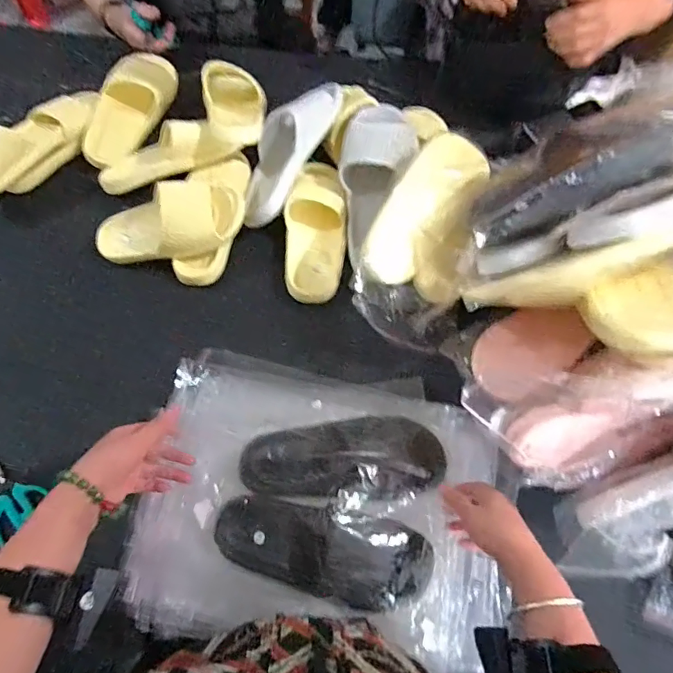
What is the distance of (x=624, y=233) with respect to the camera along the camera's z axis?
20.42 inches

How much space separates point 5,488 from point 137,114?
0.639 meters

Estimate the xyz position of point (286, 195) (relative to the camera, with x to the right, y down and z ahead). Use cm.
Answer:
(-7.9, -21.5, 73.5)

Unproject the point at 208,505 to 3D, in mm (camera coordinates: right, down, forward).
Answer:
(-167, 220, 590)

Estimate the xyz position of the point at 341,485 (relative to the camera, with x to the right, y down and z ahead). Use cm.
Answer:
(0.4, 17.3, 53.7)

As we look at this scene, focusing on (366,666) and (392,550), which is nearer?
(366,666)

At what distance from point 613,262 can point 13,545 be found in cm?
65.7

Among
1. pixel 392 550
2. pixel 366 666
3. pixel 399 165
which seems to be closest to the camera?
pixel 366 666

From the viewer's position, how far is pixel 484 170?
71.4 cm

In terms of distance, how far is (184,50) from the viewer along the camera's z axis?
1.036 m

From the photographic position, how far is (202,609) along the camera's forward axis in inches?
21.72

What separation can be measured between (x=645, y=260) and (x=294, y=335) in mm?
442

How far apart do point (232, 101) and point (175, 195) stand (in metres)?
0.220

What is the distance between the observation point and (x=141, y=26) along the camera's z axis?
2.935 feet

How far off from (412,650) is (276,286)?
51.1 centimetres

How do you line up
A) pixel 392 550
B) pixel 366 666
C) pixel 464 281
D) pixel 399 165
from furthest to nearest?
pixel 399 165, pixel 464 281, pixel 392 550, pixel 366 666

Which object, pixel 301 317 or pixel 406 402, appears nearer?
pixel 406 402

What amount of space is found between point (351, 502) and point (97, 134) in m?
0.738

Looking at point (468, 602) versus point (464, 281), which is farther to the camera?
point (464, 281)

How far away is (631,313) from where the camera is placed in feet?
1.687

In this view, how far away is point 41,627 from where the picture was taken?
14.31 inches

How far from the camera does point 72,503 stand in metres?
0.408

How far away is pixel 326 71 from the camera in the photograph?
113.6 cm
